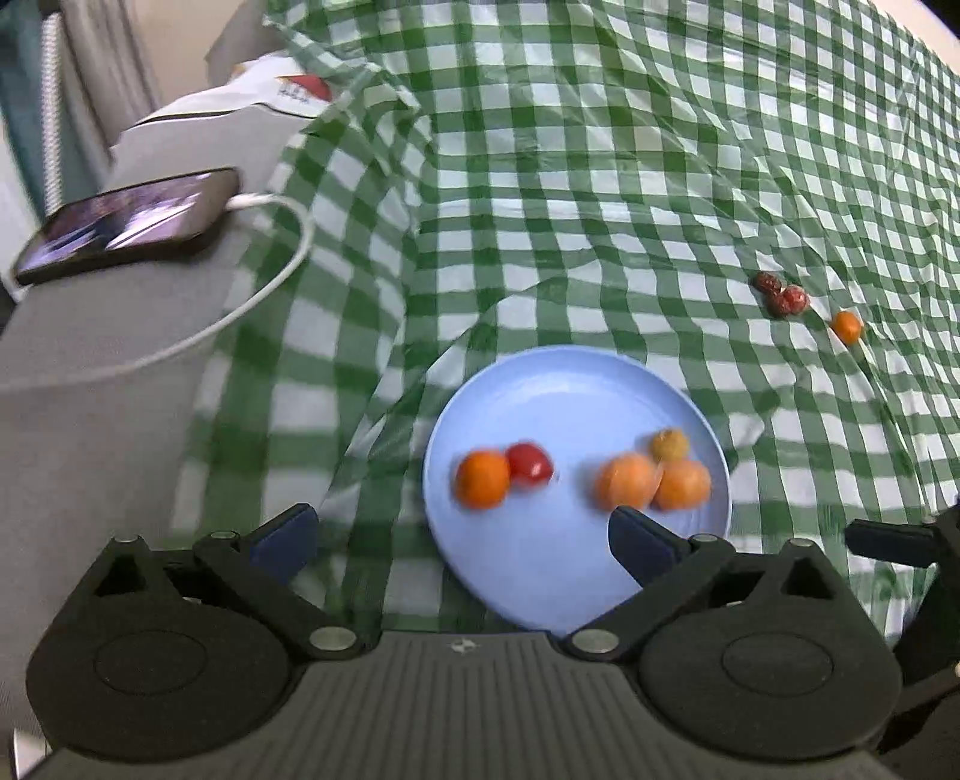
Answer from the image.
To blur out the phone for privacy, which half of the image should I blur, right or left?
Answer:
left
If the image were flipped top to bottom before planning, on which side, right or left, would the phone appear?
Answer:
left
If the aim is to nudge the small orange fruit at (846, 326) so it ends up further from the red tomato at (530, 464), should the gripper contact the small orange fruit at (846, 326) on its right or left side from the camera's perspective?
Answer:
left
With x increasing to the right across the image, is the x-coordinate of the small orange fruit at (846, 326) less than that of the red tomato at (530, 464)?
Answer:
no
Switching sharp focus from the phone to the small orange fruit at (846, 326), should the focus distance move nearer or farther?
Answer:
farther
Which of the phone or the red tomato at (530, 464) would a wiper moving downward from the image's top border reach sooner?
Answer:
the phone
